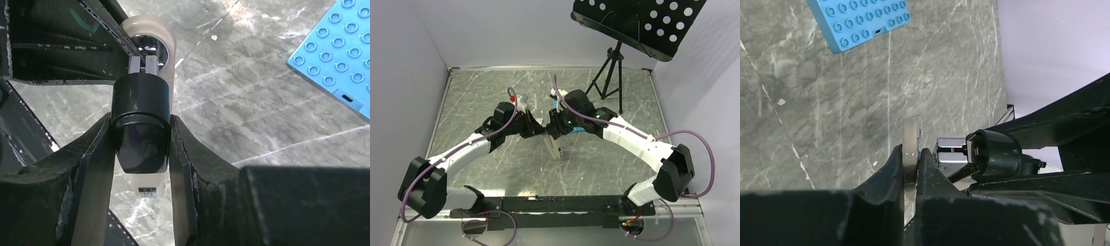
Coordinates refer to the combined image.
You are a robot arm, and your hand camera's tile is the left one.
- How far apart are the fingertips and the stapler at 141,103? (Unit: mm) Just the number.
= 34
